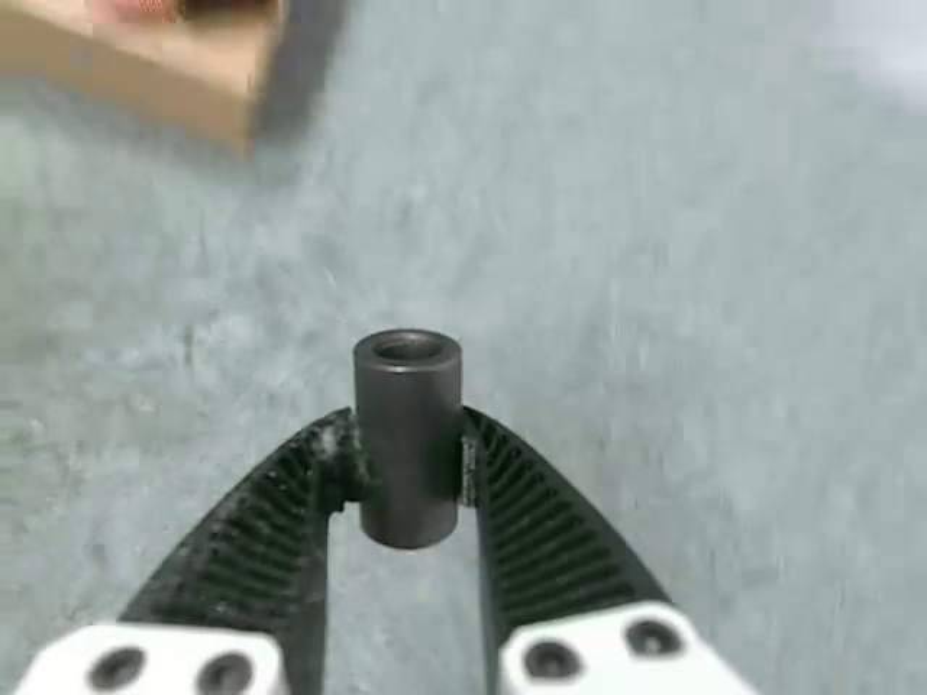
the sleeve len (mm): 39
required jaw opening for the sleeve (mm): 17
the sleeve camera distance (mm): 106
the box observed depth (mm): 226
